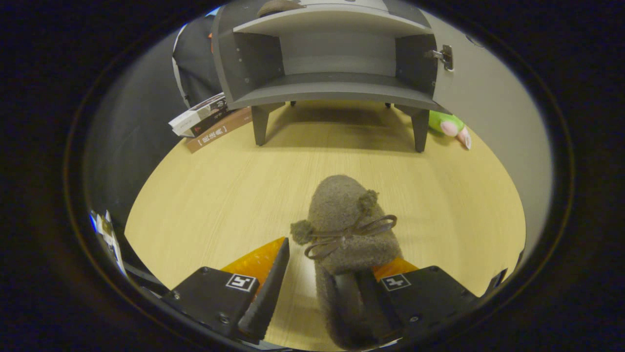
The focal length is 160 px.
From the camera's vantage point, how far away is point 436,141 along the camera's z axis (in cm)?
33.3

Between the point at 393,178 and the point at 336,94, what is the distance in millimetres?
191

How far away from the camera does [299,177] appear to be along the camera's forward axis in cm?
25.9

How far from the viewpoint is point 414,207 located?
199mm

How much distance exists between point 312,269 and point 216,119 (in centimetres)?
49.7

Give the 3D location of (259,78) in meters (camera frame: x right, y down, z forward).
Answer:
(-0.141, -0.278, 0.289)

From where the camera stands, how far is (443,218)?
175 mm

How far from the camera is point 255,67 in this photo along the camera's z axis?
0.833 feet

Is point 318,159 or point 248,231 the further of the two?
point 318,159

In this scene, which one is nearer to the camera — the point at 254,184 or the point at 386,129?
the point at 254,184

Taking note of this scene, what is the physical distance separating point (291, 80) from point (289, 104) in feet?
0.715

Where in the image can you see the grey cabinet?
[337,54]

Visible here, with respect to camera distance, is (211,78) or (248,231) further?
(211,78)

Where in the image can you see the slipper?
[349,230]

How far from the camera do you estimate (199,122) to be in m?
0.328

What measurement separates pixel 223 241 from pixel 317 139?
0.972 ft

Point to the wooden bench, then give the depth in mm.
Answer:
(219, 190), 243 mm

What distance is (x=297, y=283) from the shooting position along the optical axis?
133mm

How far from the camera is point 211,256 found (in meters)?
0.149

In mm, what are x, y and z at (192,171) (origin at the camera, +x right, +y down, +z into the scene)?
(-305, -18, 292)
